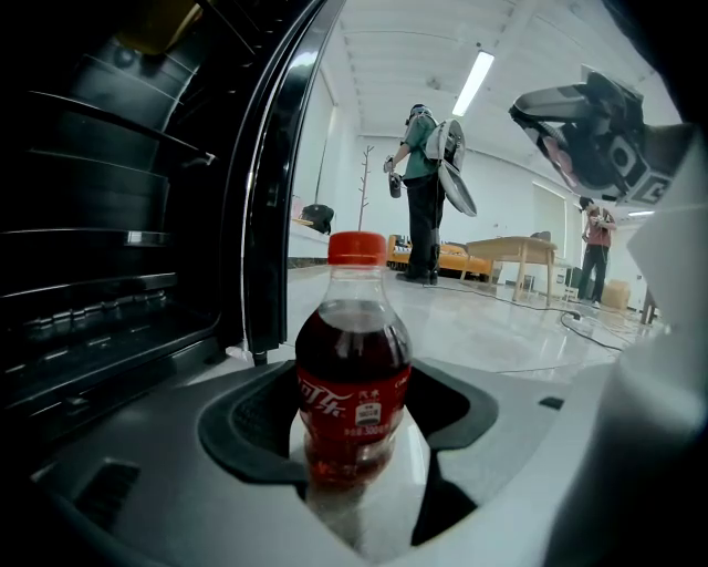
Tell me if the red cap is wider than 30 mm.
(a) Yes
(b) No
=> b
